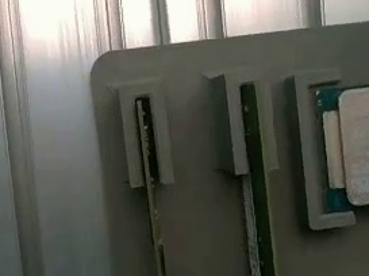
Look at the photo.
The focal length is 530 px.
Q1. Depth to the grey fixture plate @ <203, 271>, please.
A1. 0.208 m

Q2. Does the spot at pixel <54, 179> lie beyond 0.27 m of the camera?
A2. No

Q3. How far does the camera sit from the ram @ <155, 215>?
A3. 0.189 m

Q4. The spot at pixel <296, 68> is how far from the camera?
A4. 0.211 m

